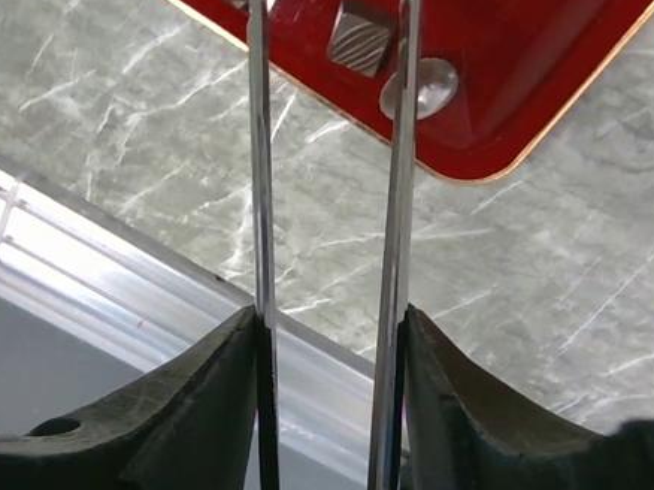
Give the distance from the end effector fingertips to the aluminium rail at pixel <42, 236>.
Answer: roughly 0.268 metres
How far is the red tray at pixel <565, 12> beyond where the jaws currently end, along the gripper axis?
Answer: 0.161 metres along the approach axis.
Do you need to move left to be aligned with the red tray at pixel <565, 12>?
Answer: No.
